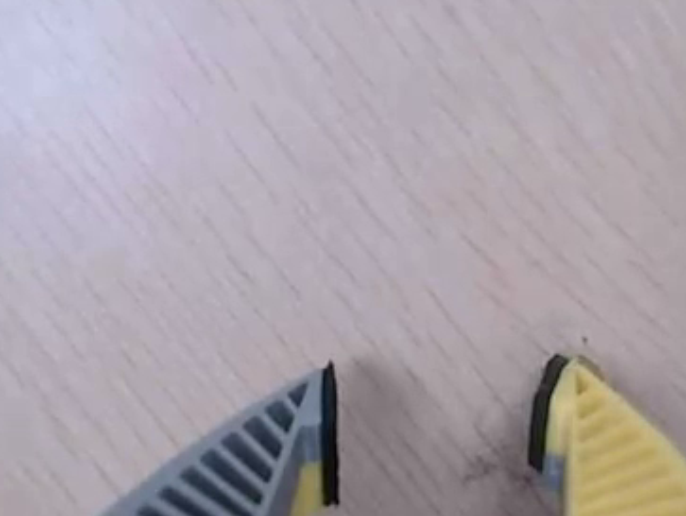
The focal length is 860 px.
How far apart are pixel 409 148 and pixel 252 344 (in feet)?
0.121

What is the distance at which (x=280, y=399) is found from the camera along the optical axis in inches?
4.42

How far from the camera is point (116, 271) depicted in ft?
0.417

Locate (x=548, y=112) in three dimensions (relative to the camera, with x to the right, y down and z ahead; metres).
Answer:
(0.029, -0.020, 0.119)

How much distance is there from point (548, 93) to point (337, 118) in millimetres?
30

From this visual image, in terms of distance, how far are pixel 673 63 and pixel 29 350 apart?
0.332ft

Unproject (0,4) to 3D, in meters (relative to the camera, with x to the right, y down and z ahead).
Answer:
(-0.048, -0.035, 0.123)

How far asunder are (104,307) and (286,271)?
27 mm

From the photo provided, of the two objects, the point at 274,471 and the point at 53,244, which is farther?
the point at 53,244

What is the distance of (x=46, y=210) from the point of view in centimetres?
12.7

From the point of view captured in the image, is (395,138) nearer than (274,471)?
No

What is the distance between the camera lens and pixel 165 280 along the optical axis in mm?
127

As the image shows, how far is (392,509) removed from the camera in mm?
129

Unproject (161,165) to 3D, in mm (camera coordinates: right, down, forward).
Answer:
(-26, -13, 124)

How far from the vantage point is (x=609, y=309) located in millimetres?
122

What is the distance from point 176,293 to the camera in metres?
0.127

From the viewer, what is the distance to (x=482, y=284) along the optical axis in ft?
0.403

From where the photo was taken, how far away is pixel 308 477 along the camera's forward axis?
4.29 inches

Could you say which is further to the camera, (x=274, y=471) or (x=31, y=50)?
(x=31, y=50)

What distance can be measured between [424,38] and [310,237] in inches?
1.26
